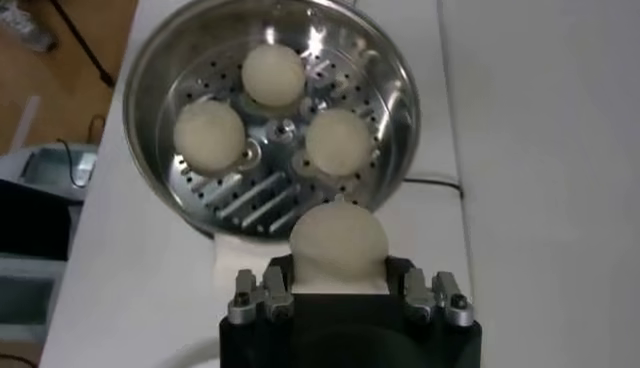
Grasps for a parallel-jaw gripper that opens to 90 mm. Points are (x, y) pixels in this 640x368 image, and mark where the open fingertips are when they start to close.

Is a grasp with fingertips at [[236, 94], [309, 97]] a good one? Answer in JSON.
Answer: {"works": false, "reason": "slips"}

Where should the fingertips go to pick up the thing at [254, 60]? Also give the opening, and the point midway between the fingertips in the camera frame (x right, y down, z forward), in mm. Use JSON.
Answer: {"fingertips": [[236, 79], [308, 74]], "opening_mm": 88, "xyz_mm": [-62, -133, 403]}

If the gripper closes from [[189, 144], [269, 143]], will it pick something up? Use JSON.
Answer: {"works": false, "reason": "finger_hits_object"}

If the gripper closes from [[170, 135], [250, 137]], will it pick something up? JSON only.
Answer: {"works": true}

